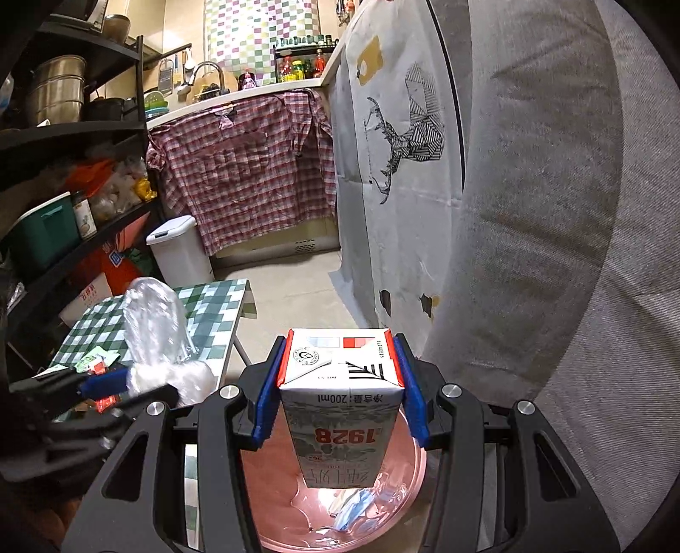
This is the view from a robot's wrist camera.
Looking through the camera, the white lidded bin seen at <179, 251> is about 34.2 in away.
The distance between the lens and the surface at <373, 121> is 14.4 in.
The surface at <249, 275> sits 46.7 in from the camera.
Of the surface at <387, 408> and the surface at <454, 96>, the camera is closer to the surface at <387, 408>.
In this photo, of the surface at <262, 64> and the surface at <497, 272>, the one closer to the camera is the surface at <497, 272>.
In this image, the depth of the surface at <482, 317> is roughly 6.9 in.
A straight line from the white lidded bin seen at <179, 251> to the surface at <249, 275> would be 15.0 in long.
